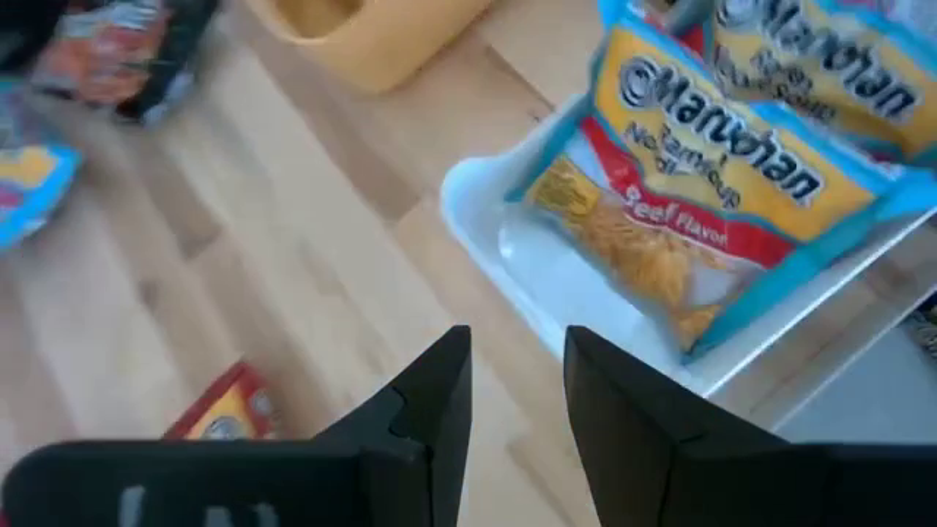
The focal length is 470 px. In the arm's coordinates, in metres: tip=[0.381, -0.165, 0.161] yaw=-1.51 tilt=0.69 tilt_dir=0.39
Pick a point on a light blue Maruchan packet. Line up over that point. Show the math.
Light blue Maruchan packet: at (40, 160)
Where the gripper would land: (571, 382)
Offset right in the image ≈ -0.381 m
Offset up in the image ≈ 0.162 m
Image right, in the arm's axes = (cos(yaw), sin(yaw)) = (cos(-1.51), sin(-1.51)) = (0.061, -0.998)
Image up, in the arm's axes = (-sin(yaw), cos(yaw)) = (0.998, 0.061)
Move = offset right × image right + offset up × image up = -0.381 × (0.061, -0.998) + 0.162 × (0.998, 0.061) = (0.138, 0.390) m
Goal = tip + move = (0.381, -0.165) + (0.138, 0.390) = (0.519, 0.225) m
Distance to move = √(0.138² + 0.390²) = 0.414 m
Lined up to begin with (within 0.02 m)? 0.414 ≥ 0.02, so no
